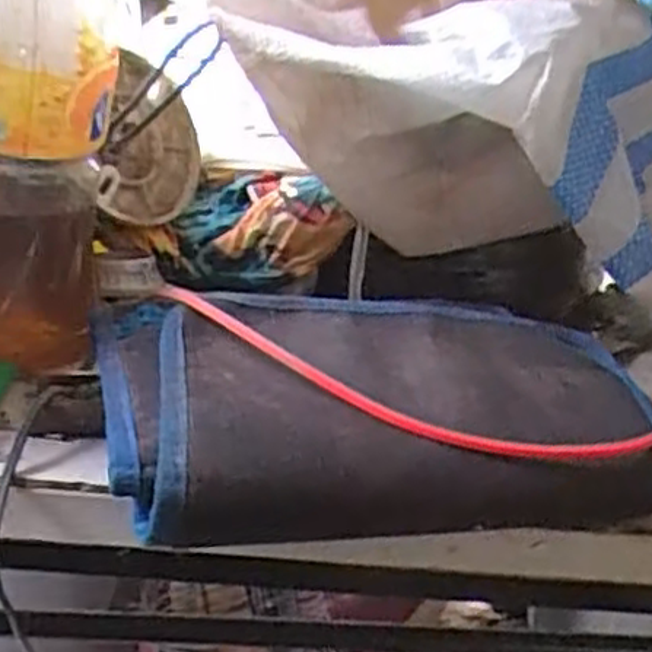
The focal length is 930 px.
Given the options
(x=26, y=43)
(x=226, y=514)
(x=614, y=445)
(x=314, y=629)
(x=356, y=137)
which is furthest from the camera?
(x=314, y=629)

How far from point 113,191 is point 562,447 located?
11.95 inches

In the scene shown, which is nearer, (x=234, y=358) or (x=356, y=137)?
(x=234, y=358)

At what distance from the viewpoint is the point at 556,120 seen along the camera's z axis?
0.377 m

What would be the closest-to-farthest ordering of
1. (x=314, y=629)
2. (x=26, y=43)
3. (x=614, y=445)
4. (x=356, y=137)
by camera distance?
(x=614, y=445) < (x=26, y=43) < (x=356, y=137) < (x=314, y=629)

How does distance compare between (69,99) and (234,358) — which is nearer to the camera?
(234,358)

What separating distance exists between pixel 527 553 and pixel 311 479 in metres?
0.113

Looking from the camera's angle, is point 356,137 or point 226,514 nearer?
point 226,514

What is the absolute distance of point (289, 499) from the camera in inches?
13.32

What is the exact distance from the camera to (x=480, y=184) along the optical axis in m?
0.502

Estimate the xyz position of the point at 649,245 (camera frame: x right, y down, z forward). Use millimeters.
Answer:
(142, -35, 408)

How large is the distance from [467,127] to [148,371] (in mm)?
211

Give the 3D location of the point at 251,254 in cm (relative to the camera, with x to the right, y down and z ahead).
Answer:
(-4.3, -4.1, 54.1)

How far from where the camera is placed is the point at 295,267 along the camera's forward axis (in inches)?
21.19

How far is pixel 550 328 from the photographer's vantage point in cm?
44.8

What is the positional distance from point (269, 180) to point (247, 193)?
1.6 centimetres

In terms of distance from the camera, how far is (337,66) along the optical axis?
1.329ft

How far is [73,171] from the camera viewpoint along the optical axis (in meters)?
0.449

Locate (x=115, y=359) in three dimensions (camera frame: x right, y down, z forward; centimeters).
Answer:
(-8.6, 1.4, 38.4)

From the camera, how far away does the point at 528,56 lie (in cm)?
36.3

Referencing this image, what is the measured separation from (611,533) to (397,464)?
109 mm

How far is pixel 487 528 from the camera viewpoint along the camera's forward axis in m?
0.371

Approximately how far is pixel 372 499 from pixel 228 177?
11.15 inches
